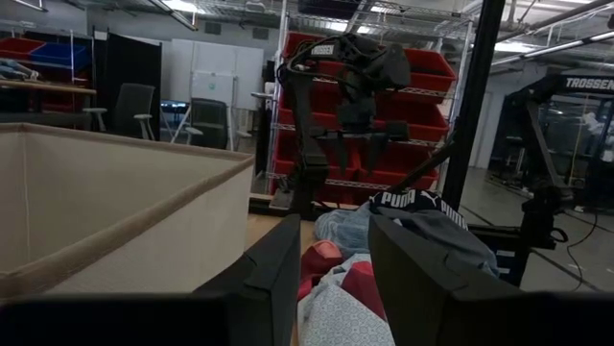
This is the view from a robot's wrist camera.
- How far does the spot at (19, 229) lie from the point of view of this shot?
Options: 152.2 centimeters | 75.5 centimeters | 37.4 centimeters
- 37.4 centimeters
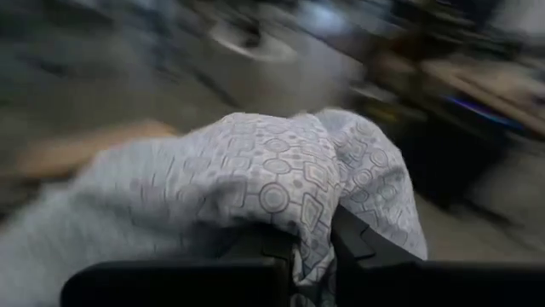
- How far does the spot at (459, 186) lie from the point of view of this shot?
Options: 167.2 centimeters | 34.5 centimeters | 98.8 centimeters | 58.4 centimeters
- 167.2 centimeters
